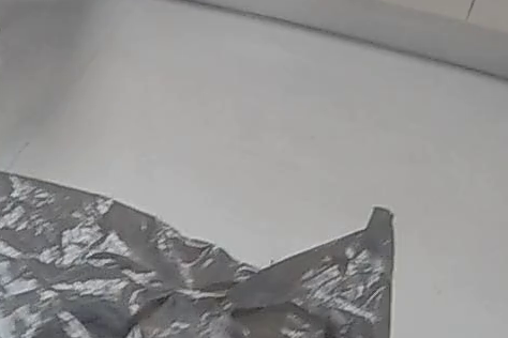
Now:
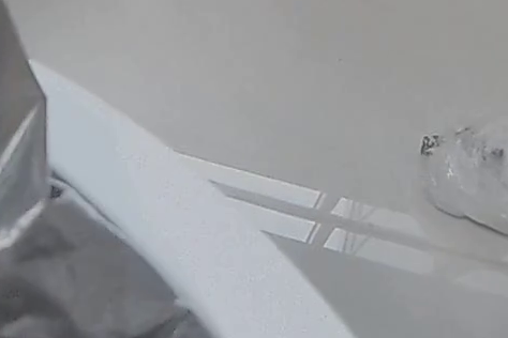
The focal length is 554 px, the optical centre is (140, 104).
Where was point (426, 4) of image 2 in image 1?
[294, 178]
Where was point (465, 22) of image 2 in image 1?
[317, 191]
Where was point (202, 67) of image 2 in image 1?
[148, 208]
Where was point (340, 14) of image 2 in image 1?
[237, 182]
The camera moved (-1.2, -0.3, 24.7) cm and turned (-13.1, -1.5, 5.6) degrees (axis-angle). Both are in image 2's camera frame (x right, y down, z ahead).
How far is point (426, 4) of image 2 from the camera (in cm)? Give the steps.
Same point in image 1: (294, 178)
Lens distortion: too large to triangulate
Depth by eye ~ 36.8 cm
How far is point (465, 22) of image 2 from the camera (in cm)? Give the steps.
Same point in image 1: (317, 191)
Lens distortion: too large to triangulate
Depth by eye ~ 35.5 cm
